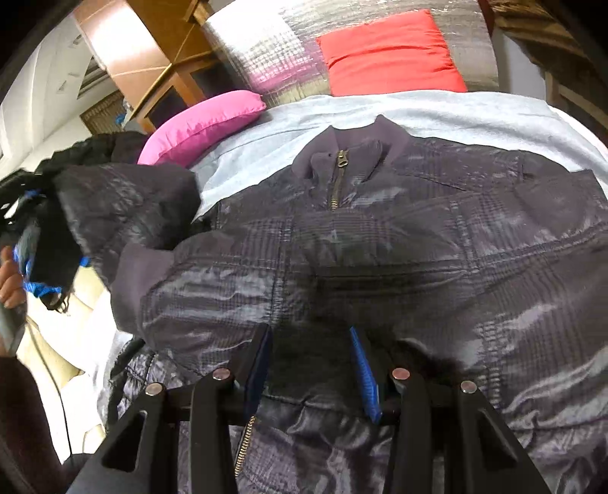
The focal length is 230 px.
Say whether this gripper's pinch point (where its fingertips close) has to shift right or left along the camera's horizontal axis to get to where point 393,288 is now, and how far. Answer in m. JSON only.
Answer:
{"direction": "right", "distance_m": 0.048}

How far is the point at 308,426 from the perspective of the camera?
108 mm

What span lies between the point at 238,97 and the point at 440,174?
0.507 metres

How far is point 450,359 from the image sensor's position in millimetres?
102

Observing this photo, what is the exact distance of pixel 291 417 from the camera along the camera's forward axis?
113 millimetres

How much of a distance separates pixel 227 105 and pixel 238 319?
0.523m

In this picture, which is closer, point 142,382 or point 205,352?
point 205,352

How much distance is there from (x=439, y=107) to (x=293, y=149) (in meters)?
0.278

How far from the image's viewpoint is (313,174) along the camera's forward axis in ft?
0.886

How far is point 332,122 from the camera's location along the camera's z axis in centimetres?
39.9

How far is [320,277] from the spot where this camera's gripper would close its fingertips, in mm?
31

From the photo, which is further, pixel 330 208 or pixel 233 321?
pixel 330 208

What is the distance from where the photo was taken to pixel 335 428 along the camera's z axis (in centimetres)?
10.4

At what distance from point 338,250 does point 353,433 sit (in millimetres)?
105

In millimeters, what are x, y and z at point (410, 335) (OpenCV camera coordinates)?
(58, 38, 119)

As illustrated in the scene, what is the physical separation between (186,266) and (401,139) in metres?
0.265

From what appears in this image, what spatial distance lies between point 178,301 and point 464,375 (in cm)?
17.2

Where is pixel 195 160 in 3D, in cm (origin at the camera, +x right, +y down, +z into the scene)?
(-31.1, -29.4, 53.8)

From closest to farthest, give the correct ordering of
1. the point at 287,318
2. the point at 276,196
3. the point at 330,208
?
the point at 287,318 → the point at 330,208 → the point at 276,196

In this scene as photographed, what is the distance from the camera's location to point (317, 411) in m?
0.113

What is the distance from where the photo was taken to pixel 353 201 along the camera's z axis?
0.214 meters

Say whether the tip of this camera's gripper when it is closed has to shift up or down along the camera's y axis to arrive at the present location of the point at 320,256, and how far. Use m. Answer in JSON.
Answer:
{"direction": "up", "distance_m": 0.043}

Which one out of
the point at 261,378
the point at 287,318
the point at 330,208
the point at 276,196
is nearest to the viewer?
the point at 261,378

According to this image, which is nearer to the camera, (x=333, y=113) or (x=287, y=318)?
(x=287, y=318)

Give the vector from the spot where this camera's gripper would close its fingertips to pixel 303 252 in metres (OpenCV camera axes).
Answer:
(-0.004, -0.045, 0.007)

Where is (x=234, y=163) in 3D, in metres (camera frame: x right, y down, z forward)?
(-0.174, -0.243, 0.491)

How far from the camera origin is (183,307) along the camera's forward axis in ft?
0.423
